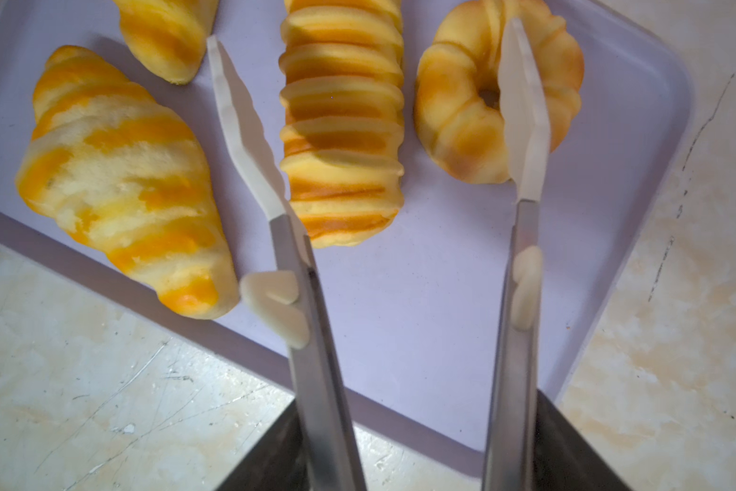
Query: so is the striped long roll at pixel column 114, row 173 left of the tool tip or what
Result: yes
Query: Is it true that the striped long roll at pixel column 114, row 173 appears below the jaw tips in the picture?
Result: No.
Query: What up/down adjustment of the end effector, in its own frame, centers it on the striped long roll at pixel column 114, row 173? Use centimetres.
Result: It's 4.4 cm up in the gripper's frame.
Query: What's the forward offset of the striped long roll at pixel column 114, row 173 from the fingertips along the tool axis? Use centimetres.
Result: Roughly 8.8 cm ahead of the tips.
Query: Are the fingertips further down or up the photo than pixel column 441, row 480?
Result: In the photo, the fingertips appear further up.
